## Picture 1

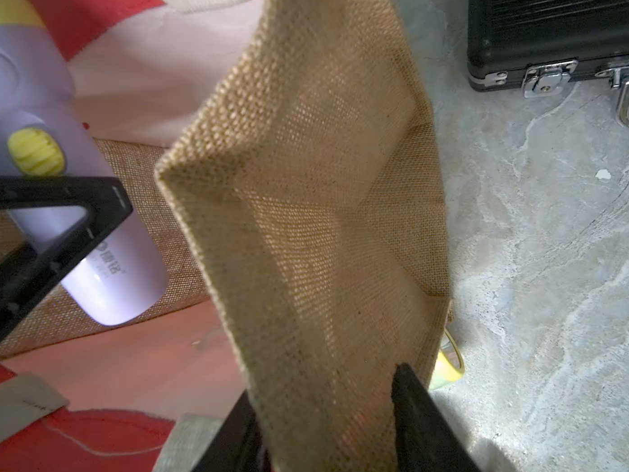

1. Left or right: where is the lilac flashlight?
Left.
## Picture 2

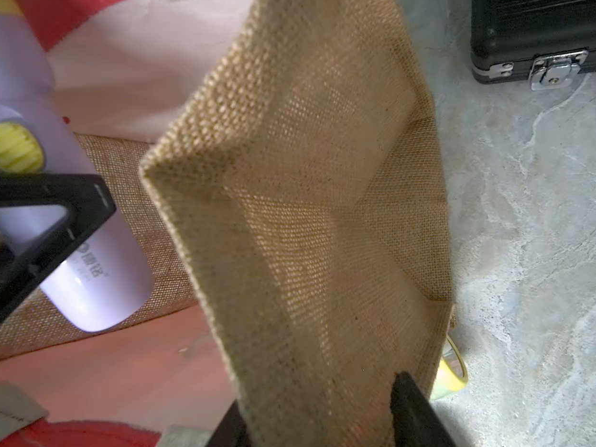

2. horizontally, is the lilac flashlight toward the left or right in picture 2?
Left.
